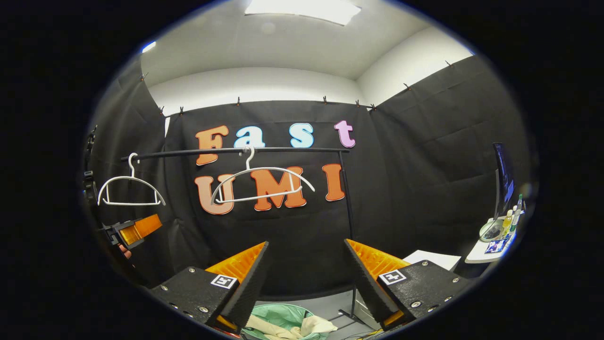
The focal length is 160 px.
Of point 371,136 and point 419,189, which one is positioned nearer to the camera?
point 419,189

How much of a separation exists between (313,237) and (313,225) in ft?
0.33

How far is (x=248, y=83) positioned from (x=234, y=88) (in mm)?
209

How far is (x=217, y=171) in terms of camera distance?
3.250ft

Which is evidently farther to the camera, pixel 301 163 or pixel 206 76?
pixel 206 76

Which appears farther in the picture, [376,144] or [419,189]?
[376,144]

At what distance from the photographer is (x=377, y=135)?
1422 millimetres

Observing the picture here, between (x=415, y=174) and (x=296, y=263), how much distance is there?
129.4 centimetres

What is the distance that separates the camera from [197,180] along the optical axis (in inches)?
37.25

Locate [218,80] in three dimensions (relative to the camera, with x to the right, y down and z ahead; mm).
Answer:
(-1187, -1479, 1459)

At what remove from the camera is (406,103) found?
1.03 m

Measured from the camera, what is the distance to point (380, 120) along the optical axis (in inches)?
54.35

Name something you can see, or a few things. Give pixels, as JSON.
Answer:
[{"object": "laundry hamper", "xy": [283, 314]}, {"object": "table", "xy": [479, 253]}]

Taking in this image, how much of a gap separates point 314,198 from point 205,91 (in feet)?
6.57

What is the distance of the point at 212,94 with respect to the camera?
1.41 meters

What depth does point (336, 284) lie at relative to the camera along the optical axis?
0.89 metres

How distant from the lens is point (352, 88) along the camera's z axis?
197.9 centimetres

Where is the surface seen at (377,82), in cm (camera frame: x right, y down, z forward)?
(104.5, -145.9, 157.1)
